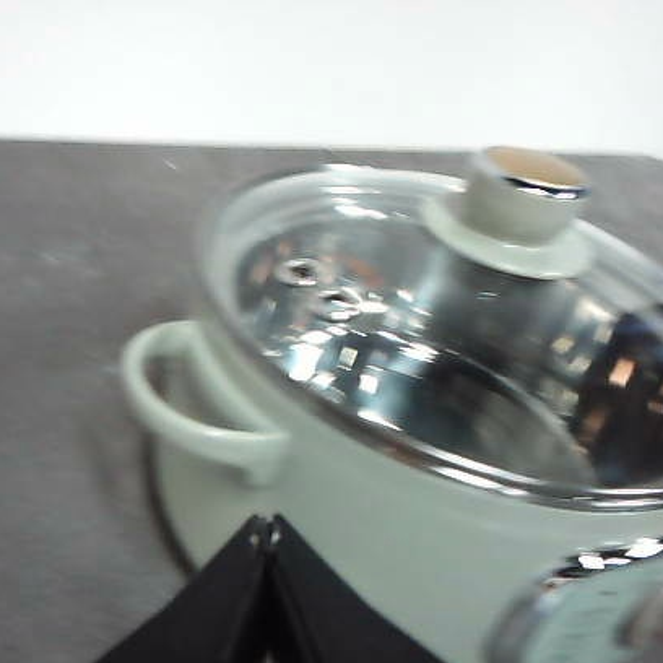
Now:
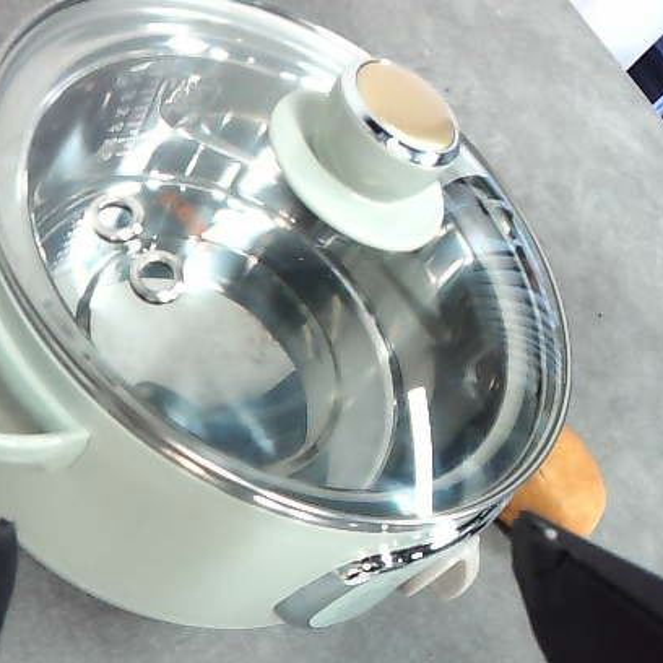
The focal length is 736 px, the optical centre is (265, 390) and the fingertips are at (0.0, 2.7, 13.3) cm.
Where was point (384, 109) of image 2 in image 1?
[518, 170]
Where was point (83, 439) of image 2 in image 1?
[283, 441]
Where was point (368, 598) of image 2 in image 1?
[586, 644]
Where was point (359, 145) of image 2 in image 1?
[502, 197]
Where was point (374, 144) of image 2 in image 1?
[514, 192]
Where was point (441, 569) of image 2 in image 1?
out of view
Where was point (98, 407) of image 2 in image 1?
[293, 407]
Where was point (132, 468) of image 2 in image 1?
[329, 464]
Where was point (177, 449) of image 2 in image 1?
[366, 431]
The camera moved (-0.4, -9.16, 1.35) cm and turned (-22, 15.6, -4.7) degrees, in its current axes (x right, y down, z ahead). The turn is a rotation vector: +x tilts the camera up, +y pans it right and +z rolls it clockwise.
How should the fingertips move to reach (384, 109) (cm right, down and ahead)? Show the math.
In image 1: (518, 170)
Lens distortion: small
With the camera's turn undone = (518, 170) rotated by (22, -15.6, 4.7) degrees = (367, -152)
Shift in y = -152 - 109 = -261 px
Pixels from centre = -152 - 390 = -542 px
Depth = (focal length · move down - pixels from centre · move ahead) / shift = (736 · (-9.16) - (-542) · 1.35) / (-261) = (-6741.76 - (-731.7)) / (-261) = -6010.06 / (-261) = 23.0 cm
Right of the camera = (x - centre x) · depth / focal length = (384 - 265) · 23.0 / 736 = 3.7 cm
Down from the camera = (y - centre y) · depth / focal length = (109 - 390) · 23.0 / 736 = -8.8 cm
Offset = (right, down, depth) - fingertips = (3.7, -8.8, 23.0) - (0.0, 2.7, 13.3) = (3.7, -11.5, 9.7) cm
Would closing now pinch that exact spot? no
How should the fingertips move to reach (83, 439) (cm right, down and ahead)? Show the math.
In image 1: (283, 441)
Lens distortion: small
With the camera's turn undone = (283, 441) rotated by (22, -15.6, 4.7) degrees = (80, 138)
Shift in y = 138 - 439 = -301 px
Pixels from centre = 138 - 390 = -252 px
Depth = (focal length · move down - pixels from centre · move ahead) / shift = (736 · (-9.16) - (-252) · 1.35) / (-301) = (-6741.76 - (-340.2)) / (-301) = -6401.56 / (-301) = 21.3 cm
Right of the camera = (x - centre x) · depth / focal length = (83 - 265) · 21.3 / 736 = -5.3 cm
Down from the camera = (y - centre y) · depth / focal length = (439 - 390) · 21.3 / 736 = 1.4 cm
Offset = (right, down, depth) - fingertips = (-5.3, 1.4, 21.3) - (0.0, 2.7, 13.3) = (-5.3, -1.3, 8.0) cm
Would closing now pinch that exact spot? no
